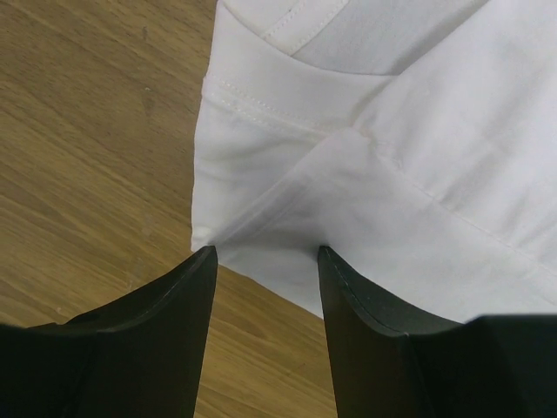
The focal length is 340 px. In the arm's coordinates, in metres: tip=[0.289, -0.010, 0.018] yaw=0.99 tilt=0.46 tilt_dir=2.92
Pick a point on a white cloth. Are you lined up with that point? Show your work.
White cloth: pixel (419, 170)
Spot straight below the gripper: (270, 246)
Error right in the image ≈ 0.058 m
Error up in the image ≈ 0.041 m
Image right, in the arm's axes = (cos(yaw), sin(yaw)) = (cos(0.99), sin(0.99)) = (0.549, 0.836)
Image up, in the arm's axes = (-sin(yaw), cos(yaw)) = (-0.836, 0.549)
Move = error right * image right + error up * image up = 0.058 * (0.549, 0.836) + 0.041 * (-0.836, 0.549) = (-0.002, 0.071) m
Target = tip + move = (0.289, -0.010) + (-0.002, 0.071) = (0.287, 0.061) m
Length of the move = sqrt((-0.002)^2 + 0.071^2) = 0.071 m
Lined up (within 0.02 m)? 0.071 >= 0.02, so no
